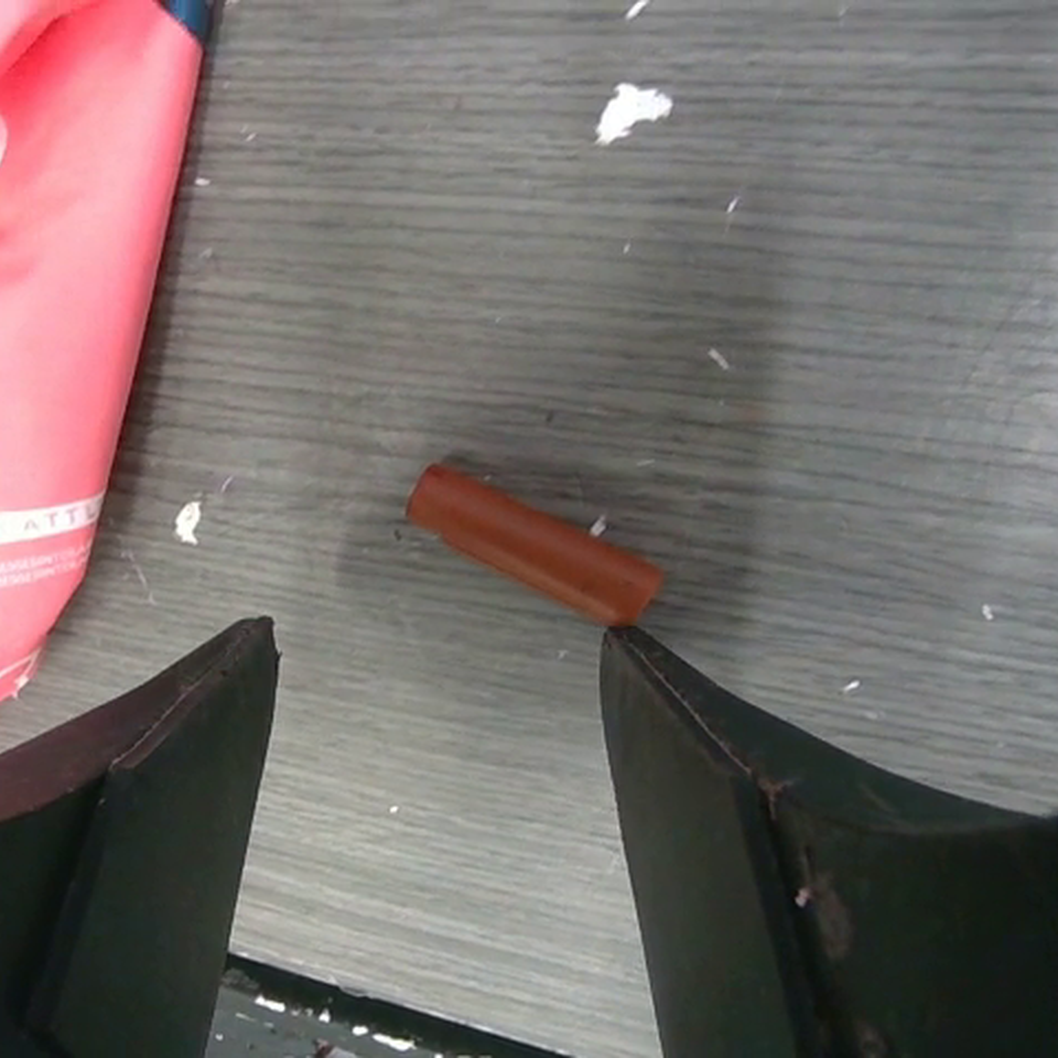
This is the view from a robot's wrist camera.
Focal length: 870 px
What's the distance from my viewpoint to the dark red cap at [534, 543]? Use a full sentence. The dark red cap at [534, 543] appears at a camera distance of 141 millimeters.
